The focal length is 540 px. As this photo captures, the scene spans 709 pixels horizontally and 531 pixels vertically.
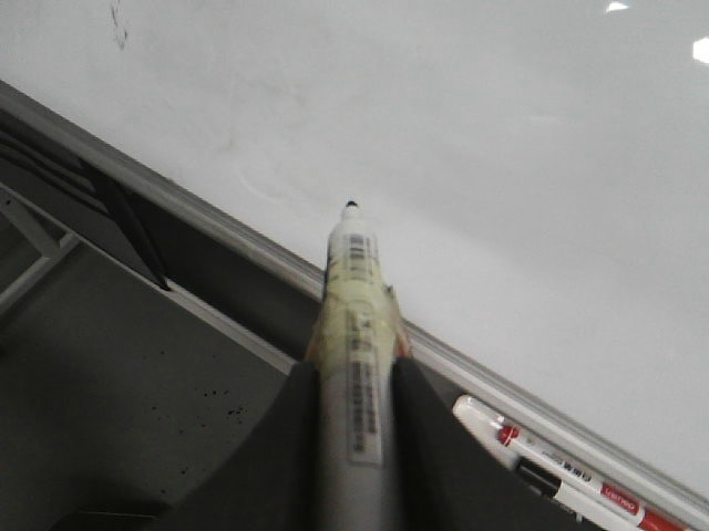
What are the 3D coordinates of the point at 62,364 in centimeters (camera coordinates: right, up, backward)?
(-62.3, -23.3, -115.1)

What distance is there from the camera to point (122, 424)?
3.589 feet

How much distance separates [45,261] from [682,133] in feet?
4.15

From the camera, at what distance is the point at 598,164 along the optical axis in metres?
0.23

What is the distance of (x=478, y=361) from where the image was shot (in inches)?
11.74

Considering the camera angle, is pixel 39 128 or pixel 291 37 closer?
pixel 291 37

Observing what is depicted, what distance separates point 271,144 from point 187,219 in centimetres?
8.6

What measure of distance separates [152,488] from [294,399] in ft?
3.61

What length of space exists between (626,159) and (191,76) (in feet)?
0.78

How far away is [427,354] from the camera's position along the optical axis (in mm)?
307

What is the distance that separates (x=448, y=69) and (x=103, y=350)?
1.12m

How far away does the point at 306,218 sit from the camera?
31.6cm

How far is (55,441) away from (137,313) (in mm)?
291

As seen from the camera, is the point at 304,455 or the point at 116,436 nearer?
the point at 304,455

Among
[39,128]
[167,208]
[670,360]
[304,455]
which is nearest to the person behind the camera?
[304,455]

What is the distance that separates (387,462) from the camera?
0.09 meters

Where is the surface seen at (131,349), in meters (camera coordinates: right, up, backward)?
(-0.486, -0.203, -1.165)

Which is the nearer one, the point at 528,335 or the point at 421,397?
the point at 421,397

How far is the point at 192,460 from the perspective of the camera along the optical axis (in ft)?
3.49

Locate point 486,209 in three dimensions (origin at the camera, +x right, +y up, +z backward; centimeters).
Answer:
(6.2, 2.1, -26.3)

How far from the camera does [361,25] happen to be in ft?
0.85

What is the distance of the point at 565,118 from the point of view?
9.05 inches

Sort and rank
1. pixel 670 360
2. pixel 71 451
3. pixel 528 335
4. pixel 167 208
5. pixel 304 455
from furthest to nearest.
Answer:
pixel 71 451 > pixel 167 208 > pixel 528 335 > pixel 670 360 > pixel 304 455
